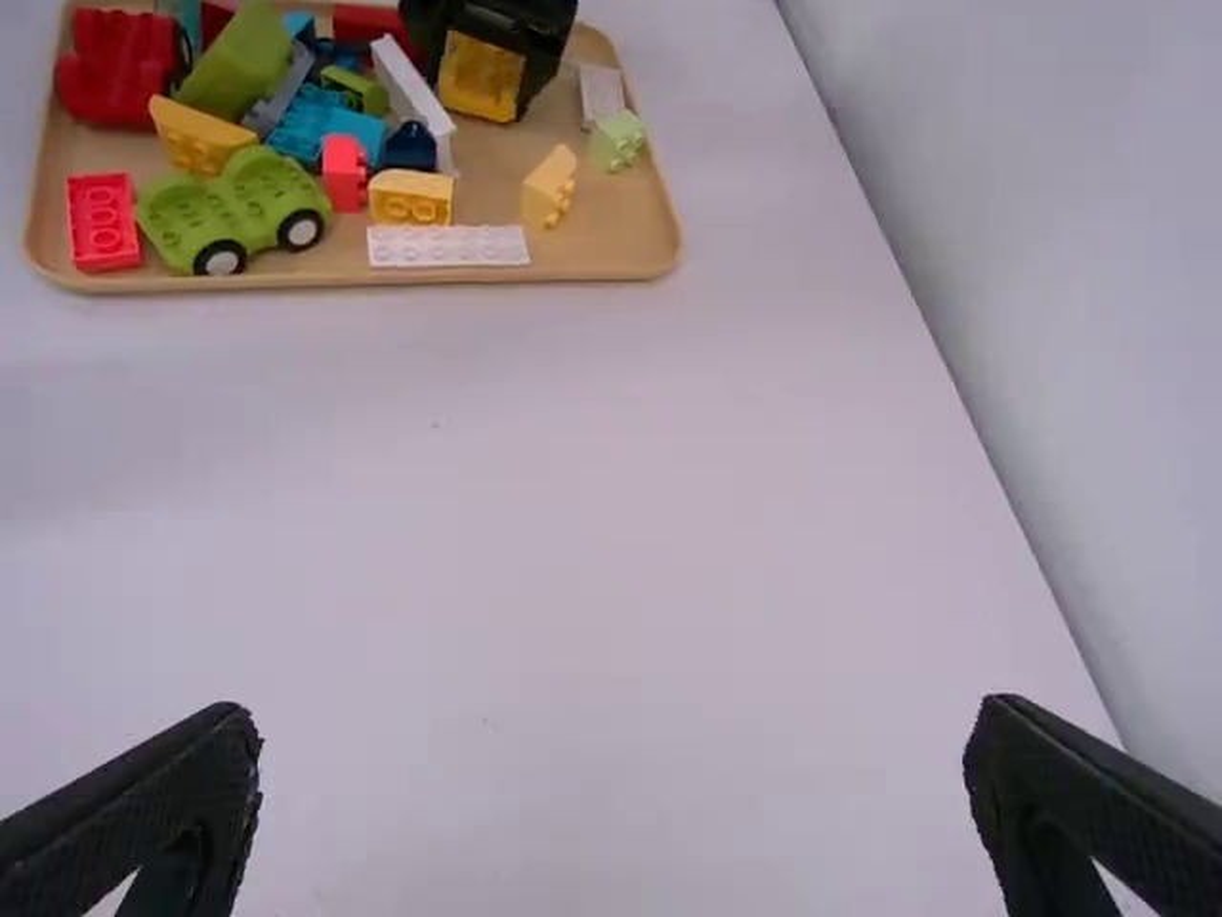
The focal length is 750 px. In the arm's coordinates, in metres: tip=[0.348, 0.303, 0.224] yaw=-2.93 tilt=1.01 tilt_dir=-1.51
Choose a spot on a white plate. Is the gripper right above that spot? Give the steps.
White plate: pixel (447, 245)
Spot straight below the gripper: (480, 865)
Error right in the picture ≈ -0.050 m
Error up in the picture ≈ 0.333 m
Picture right, in the arm's axes = (cos(yaw), sin(yaw)) = (cos(-2.93), sin(-2.93)) = (-0.978, -0.210)
Picture up, in the arm's axes = (-sin(yaw), cos(yaw)) = (0.210, -0.978)
Move = error right × picture right + error up × picture up = -0.050 × (-0.978, -0.210) + 0.333 × (0.210, -0.978) = (0.119, -0.315) m
Goal = tip + move = (0.348, 0.303) + (0.119, -0.315) = (0.467, -0.012) m
Length of the move = √(0.119² + (-0.315)²) = 0.337 m
Lined up (within 0.02 m)? 0.337 ≥ 0.02, so no
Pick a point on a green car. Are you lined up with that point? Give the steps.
Green car: pixel (241, 209)
Spot straight below the gripper: (480, 865)
Error right in the picture ≈ -0.163 m
Error up in the picture ≈ 0.321 m
Picture right, in the arm's axes = (cos(yaw), sin(yaw)) = (cos(-2.93), sin(-2.93)) = (-0.978, -0.210)
Picture up, in the arm's axes = (-sin(yaw), cos(yaw)) = (0.210, -0.978)
Move = error right × picture right + error up × picture up = -0.163 × (-0.978, -0.210) + 0.321 × (0.210, -0.978) = (0.227, -0.280) m
Goal = tip + move = (0.348, 0.303) + (0.227, -0.280) = (0.575, 0.023) m
Length of the move = √(0.227² + (-0.280)²) = 0.360 m
Lined up (within 0.02 m)? 0.360 ≥ 0.02, so no
